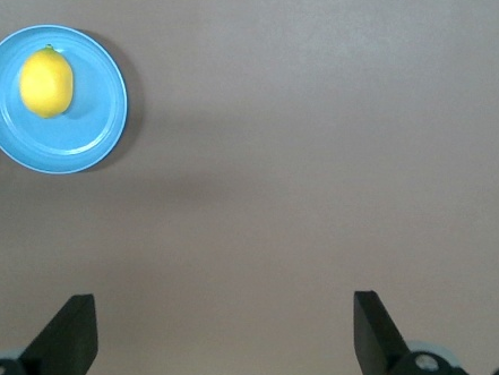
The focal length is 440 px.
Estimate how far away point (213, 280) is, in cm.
64.0
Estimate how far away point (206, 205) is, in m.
0.623
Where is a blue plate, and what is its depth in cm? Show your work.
Pixel: (65, 143)
Edges: (53, 25), (53, 172)
Span in pixels = 172 − 25 = 147 px
Physical span ≈ 19.6 cm
Distance = focal length × physical span ÷ span in pixels = 440 × 19.6 ÷ 147 = 58.7 cm
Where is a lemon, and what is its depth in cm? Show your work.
Pixel: (46, 75)
Edges: (46, 45), (46, 117)
Span in pixels = 117 − 45 = 72 px
Physical span ≈ 9.0 cm
Distance = focal length × physical span ÷ span in pixels = 440 × 9.0 ÷ 72 = 55.0 cm
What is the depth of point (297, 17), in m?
0.580
